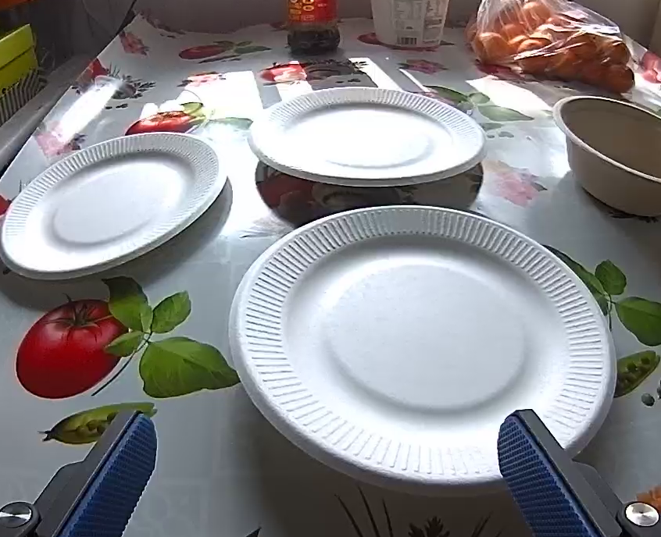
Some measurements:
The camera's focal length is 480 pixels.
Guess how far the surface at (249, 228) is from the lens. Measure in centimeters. 29.1
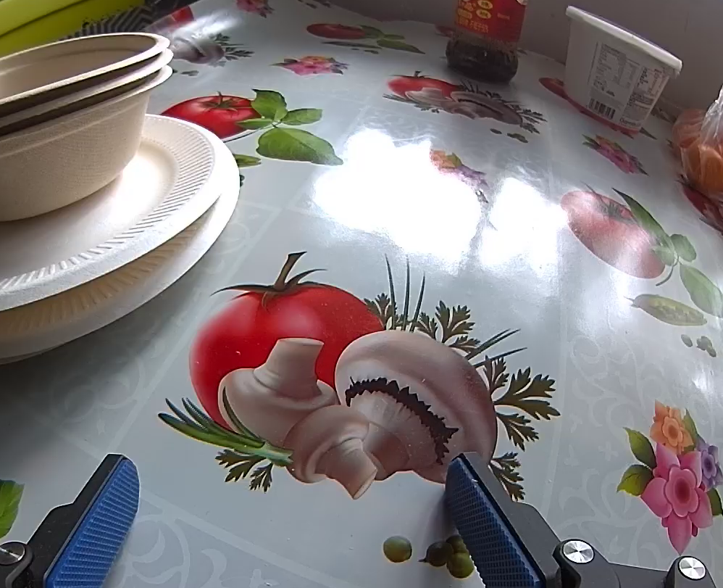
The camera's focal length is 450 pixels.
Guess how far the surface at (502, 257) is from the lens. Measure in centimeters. 18.7
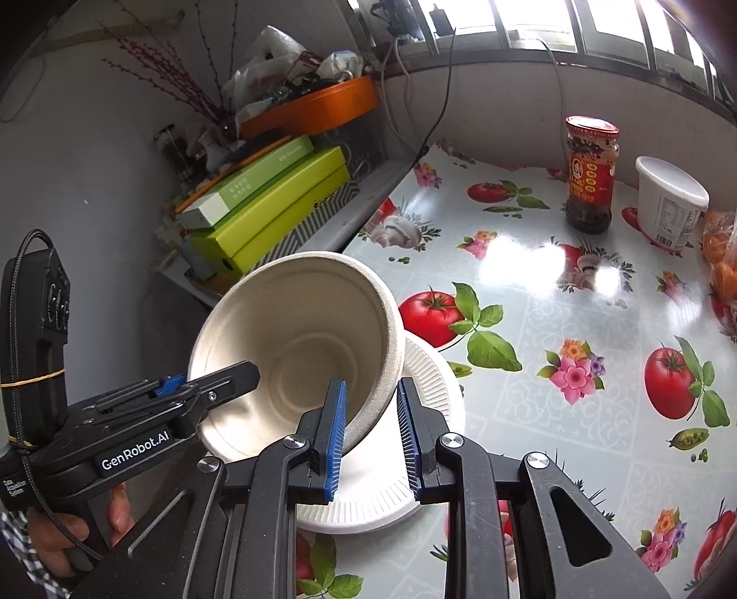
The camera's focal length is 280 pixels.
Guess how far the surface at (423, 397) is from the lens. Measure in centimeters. 20.1
